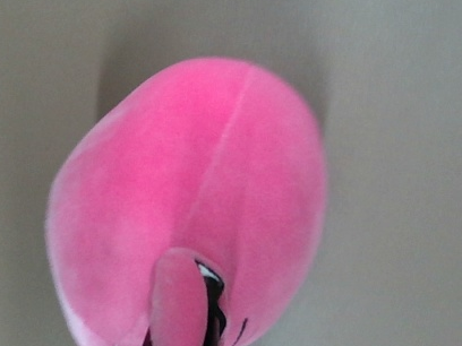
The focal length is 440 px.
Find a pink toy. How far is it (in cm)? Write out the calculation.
Pixel: (204, 171)
Opposite edges: (61, 170), (282, 311)
Apparent size = sqrt((282 - 61)^2 + (311 - 170)^2) = 262 px
Physical size ≈ 11.4 cm
Depth = focal length * physical size / apparent size = 440 * 11.4 / 262 = 19.1 cm
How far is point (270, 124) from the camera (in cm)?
20.8
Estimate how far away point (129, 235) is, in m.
0.163
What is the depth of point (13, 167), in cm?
34.0
